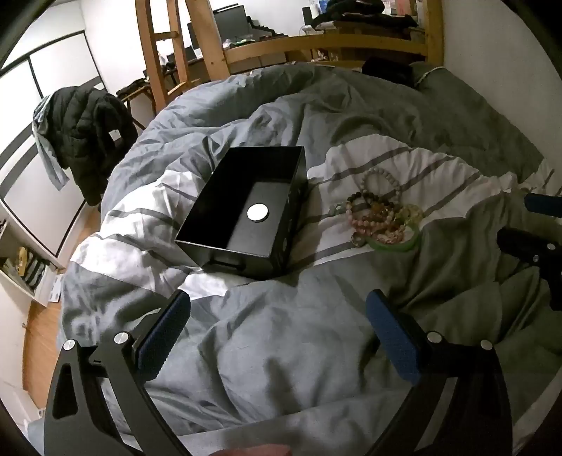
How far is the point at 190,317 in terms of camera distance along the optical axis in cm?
19.0

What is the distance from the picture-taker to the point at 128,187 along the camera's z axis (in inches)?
12.16

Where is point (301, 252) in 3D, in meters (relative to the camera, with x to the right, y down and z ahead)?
(0.027, 0.023, 0.263)

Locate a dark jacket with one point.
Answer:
[91,130]

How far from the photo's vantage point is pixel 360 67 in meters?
0.735

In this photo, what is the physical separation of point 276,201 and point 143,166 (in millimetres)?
264

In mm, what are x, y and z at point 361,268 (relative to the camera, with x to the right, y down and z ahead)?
(84, 35, 207)

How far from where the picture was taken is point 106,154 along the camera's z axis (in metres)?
0.958

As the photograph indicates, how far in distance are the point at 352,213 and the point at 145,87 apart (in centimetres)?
195.5

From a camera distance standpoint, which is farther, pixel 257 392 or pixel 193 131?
pixel 193 131

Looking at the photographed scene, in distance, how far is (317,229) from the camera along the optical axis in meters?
0.274

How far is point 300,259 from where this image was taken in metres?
0.259

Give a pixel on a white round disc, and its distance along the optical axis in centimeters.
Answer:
(258, 212), 30.8 centimeters

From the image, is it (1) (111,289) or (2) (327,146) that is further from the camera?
(2) (327,146)

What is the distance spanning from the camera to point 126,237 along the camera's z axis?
207mm

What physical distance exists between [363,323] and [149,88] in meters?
2.071

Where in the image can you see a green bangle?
[404, 246]

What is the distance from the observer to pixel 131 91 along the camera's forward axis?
1.228 metres

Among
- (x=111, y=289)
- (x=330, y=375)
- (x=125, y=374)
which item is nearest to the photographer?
(x=125, y=374)

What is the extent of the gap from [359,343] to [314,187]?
21.6cm
